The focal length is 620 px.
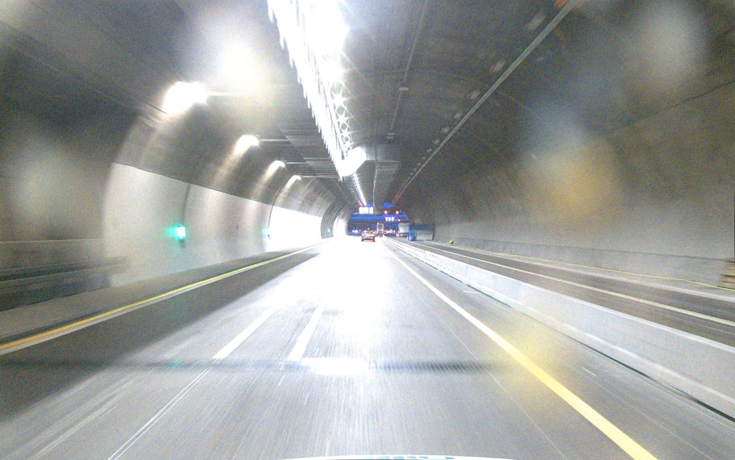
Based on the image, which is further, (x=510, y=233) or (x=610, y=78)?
(x=510, y=233)

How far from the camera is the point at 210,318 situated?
1089cm

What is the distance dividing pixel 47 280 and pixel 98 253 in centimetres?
294

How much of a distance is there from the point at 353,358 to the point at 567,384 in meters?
2.51

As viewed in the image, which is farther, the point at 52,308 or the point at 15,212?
the point at 15,212

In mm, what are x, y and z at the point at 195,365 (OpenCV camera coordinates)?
(-2054, 1521, 7112)

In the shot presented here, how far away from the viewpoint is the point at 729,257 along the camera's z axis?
55.1 feet

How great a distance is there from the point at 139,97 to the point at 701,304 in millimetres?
13515

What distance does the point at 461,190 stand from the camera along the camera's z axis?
57.4 meters

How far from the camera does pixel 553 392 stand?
6177 mm

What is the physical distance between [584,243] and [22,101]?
2370cm

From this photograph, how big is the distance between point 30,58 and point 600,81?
16656mm

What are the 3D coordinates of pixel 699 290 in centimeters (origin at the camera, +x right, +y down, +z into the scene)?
(865, 161, 1639)

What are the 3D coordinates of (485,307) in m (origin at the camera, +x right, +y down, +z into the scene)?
(2.34, 1.61, 12.88)

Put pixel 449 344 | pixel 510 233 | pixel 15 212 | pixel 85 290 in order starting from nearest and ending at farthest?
pixel 449 344 → pixel 15 212 → pixel 85 290 → pixel 510 233

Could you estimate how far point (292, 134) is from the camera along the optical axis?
81.1ft

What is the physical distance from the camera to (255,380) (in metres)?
6.35

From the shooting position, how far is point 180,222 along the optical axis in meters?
21.7

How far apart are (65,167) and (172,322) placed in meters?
6.93

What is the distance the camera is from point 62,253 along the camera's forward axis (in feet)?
43.3

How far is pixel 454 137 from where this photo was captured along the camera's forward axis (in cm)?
4009

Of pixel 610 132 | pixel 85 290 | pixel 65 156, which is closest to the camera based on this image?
pixel 85 290

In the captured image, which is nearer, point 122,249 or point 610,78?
point 122,249
